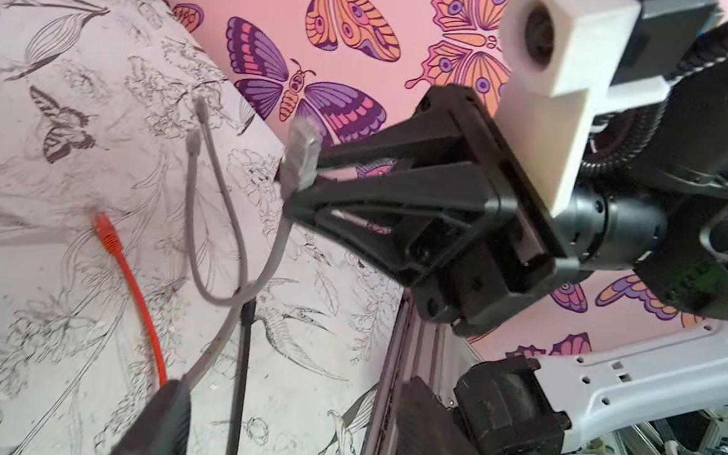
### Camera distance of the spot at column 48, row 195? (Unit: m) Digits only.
0.307

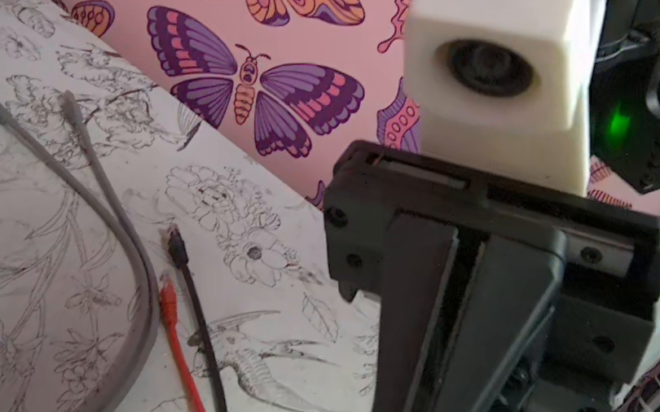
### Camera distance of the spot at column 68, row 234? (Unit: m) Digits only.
0.465

